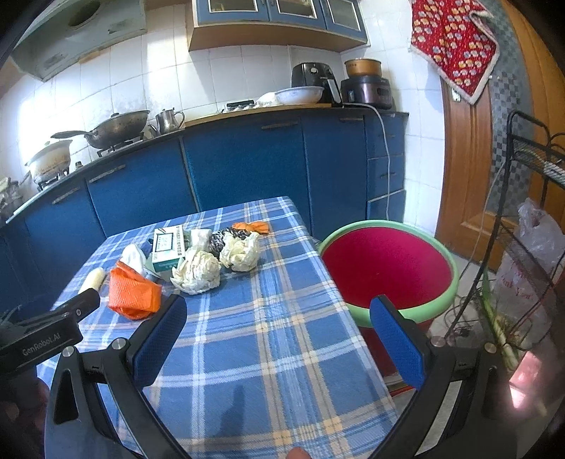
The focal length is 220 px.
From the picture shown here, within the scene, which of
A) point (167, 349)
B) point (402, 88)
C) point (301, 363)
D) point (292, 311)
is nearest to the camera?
point (167, 349)

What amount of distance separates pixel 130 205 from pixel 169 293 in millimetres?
534

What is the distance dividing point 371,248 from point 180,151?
25.55 inches

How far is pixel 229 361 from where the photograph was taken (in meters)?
0.175

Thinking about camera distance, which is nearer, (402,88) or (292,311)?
(292,311)

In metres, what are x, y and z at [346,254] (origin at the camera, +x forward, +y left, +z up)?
(0.418, -0.132, -0.043)

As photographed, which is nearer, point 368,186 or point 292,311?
point 292,311

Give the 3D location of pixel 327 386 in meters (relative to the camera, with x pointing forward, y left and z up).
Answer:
(0.140, -0.038, -0.124)

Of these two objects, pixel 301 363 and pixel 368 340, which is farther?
pixel 368 340

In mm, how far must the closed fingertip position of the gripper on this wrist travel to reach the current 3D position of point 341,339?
98

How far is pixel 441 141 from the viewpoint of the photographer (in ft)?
2.956

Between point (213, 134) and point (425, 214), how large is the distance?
131.8 centimetres

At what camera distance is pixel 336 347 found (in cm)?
17.2

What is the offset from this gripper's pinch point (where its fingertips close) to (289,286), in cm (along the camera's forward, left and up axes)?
(12.8, -1.0, -2.9)

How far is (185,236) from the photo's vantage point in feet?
1.056

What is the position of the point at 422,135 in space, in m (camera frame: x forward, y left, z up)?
(0.997, -0.854, 0.587)

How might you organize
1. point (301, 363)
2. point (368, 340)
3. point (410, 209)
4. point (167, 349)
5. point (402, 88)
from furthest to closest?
point (410, 209) > point (402, 88) > point (368, 340) > point (301, 363) > point (167, 349)

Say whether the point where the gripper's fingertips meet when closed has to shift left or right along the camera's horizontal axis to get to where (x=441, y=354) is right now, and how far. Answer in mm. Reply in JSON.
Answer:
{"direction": "right", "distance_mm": 56}

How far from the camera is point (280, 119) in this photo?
752mm

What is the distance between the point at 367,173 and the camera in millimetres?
1063

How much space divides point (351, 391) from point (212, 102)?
1.335 m

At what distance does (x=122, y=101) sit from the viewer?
2.567 ft

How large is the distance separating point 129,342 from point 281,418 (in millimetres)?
131

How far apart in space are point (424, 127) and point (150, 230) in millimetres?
1425

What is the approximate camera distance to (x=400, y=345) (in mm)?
69

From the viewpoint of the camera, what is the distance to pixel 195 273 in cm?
24.8

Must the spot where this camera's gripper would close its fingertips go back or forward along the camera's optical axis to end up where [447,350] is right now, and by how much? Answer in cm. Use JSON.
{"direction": "back", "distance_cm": 7.7}
